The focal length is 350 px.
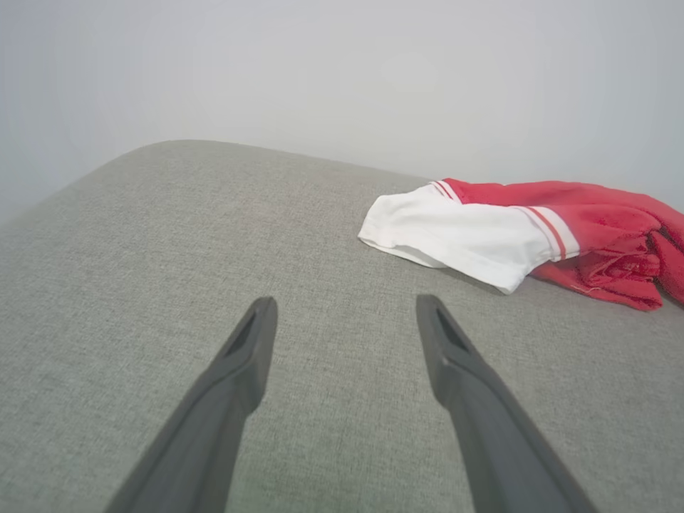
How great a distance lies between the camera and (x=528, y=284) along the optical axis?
0.867 ft

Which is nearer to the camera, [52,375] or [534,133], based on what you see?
[52,375]

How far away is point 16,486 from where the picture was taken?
0.155 m

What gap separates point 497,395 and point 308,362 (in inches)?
5.87

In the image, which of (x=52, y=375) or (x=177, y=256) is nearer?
(x=52, y=375)

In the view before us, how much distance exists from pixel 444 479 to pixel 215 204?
0.276m

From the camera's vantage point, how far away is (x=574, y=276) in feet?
0.855

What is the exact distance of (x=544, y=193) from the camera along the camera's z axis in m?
0.306

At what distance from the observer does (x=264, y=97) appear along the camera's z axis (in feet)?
1.906

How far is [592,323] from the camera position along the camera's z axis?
24.0 cm

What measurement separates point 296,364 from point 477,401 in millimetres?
148

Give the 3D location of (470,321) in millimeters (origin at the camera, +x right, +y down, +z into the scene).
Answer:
(85, 43, 233)

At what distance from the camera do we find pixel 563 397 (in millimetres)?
198

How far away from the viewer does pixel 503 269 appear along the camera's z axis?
24.6 centimetres

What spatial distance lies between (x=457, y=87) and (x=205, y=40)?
0.398m

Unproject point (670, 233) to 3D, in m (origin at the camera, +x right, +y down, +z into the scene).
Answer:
(0.248, -0.017, 0.253)

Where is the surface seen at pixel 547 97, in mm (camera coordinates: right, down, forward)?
(308, -238, 510)

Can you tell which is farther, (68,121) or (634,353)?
(68,121)

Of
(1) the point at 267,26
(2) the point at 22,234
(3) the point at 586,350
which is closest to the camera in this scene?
(3) the point at 586,350

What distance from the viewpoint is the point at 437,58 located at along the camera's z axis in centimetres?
50.5

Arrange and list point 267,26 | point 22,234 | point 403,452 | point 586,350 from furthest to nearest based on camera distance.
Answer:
point 267,26, point 22,234, point 586,350, point 403,452

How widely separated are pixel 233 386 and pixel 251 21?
0.593 m

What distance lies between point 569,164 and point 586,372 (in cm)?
47.2
